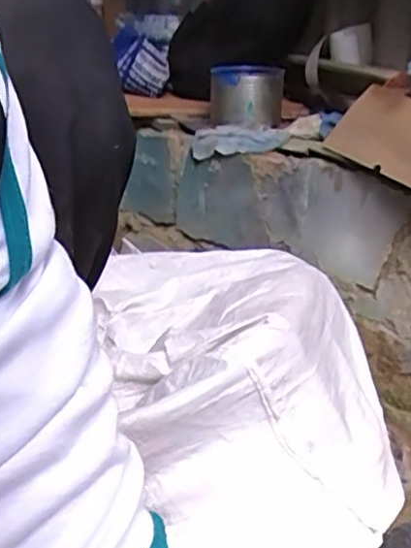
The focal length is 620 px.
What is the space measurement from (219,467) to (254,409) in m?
0.082

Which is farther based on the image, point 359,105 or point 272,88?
point 272,88

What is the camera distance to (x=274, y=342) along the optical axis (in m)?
0.746

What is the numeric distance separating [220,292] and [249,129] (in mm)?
420

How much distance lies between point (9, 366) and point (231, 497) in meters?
0.591

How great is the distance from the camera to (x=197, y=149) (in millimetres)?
1262

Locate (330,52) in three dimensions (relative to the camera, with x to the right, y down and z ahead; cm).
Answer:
(29.3, -51.8, 148.4)

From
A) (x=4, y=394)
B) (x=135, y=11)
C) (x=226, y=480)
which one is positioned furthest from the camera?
(x=135, y=11)

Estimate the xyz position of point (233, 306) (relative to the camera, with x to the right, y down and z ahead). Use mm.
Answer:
(41, 48, 916)

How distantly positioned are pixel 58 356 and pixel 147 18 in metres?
1.719

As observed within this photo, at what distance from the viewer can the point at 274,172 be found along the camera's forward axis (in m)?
1.137

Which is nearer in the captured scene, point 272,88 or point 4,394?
point 4,394

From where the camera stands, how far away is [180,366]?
30.46 inches

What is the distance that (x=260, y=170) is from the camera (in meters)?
1.160

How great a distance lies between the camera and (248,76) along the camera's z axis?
4.069 ft

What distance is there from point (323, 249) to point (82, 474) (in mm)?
917

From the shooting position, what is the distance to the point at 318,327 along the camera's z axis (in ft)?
2.849

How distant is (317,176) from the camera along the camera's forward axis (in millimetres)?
1054

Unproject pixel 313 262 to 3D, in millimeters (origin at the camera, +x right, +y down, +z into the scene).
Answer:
(183, -19, 1049)

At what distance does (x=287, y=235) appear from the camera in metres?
1.144

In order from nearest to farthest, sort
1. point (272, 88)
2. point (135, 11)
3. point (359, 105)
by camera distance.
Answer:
point (359, 105)
point (272, 88)
point (135, 11)

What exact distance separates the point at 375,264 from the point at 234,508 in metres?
0.474

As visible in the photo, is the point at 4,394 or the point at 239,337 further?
the point at 239,337
